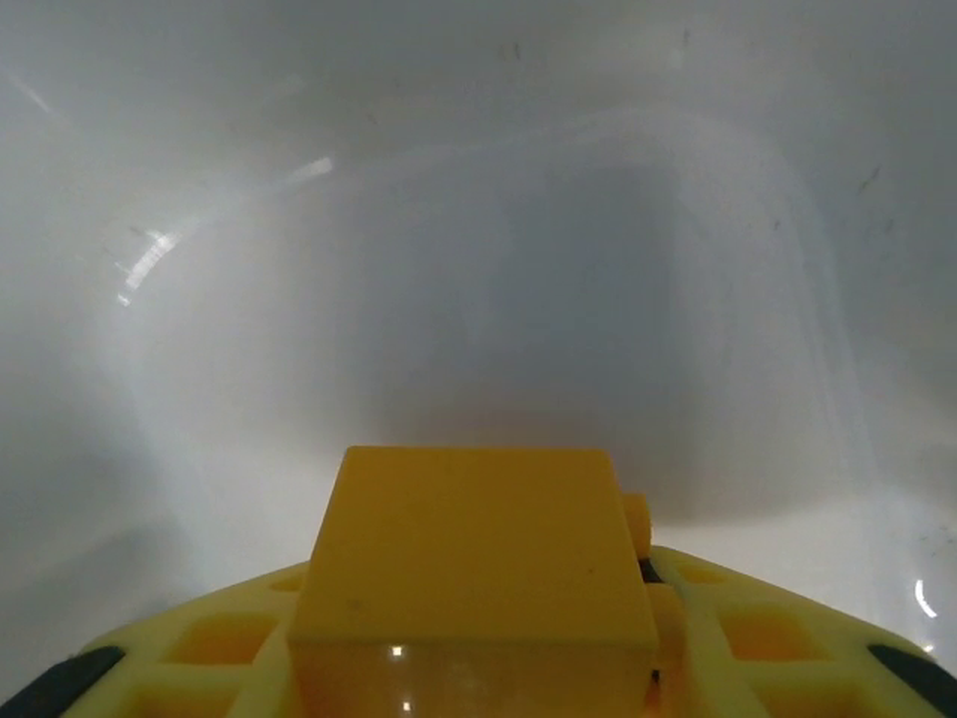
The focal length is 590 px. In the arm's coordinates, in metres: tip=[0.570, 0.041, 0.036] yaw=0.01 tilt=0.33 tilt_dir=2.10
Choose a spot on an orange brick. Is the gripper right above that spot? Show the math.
Orange brick: at (471, 546)
Spot straight below the gripper: (489, 582)
Error right in the image ≈ 0.001 m
Error up in the image ≈ 0.016 m
Image right, in the arm's axes = (cos(yaw), sin(yaw)) = (cos(0.01), sin(0.01)) = (1.000, 0.010)
Image up, in the arm's axes = (-sin(yaw), cos(yaw)) = (-0.010, 1.000)
Move = error right × image right + error up × image up = 0.001 × (1.000, 0.010) + 0.016 × (-0.010, 1.000) = (0.001, 0.016) m
Target = tip + move = (0.570, 0.041) + (0.001, 0.016) = (0.571, 0.057) m
Length of the move = √(0.001² + 0.016²) = 0.016 m
Lined up (within 0.02 m)? 0.016 < 0.02, so yes
